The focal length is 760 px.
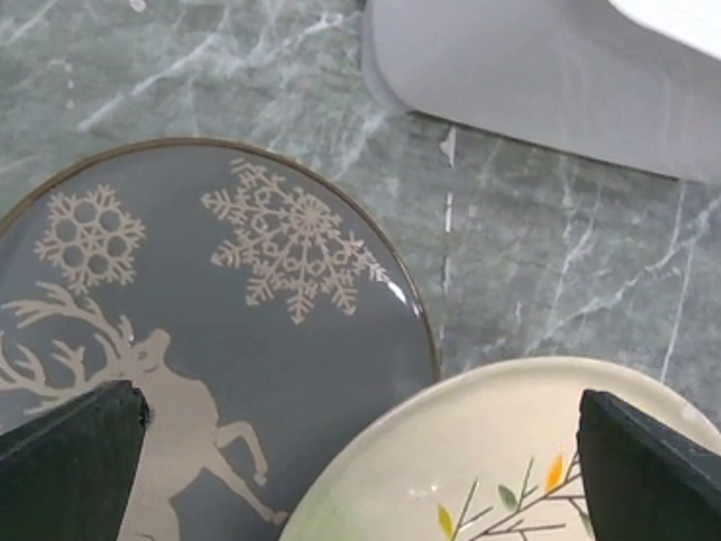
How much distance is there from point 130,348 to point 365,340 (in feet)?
0.356

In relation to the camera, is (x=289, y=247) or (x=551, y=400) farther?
(x=289, y=247)

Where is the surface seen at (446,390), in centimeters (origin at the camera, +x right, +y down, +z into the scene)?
(2.9, 4.1, 25.6)

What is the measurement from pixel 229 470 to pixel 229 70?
0.185m

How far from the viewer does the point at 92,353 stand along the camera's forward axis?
0.299 meters

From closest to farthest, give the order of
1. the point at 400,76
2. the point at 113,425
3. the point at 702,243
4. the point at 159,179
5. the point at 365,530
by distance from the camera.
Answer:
the point at 113,425, the point at 365,530, the point at 159,179, the point at 400,76, the point at 702,243

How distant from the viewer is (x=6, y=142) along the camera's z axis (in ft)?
1.009

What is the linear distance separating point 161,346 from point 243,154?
0.295 ft

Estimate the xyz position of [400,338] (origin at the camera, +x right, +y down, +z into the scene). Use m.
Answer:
(0.019, 0.033, 0.367)

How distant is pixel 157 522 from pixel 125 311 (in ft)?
0.280

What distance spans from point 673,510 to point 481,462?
6.94 inches

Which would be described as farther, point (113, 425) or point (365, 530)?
point (365, 530)

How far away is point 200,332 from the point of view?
0.325 meters

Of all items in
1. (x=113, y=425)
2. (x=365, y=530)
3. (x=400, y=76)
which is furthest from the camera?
(x=400, y=76)

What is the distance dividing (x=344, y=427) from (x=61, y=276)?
139 millimetres

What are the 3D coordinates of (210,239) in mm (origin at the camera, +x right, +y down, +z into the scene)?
(-65, -13, 332)

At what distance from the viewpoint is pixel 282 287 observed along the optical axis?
346 mm

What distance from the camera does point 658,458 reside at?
0.336 ft

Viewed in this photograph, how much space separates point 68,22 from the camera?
330mm

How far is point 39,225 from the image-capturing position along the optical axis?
0.949 feet

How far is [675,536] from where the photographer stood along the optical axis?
9.5cm

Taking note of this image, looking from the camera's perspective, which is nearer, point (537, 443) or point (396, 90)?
point (537, 443)

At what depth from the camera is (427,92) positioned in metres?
0.369
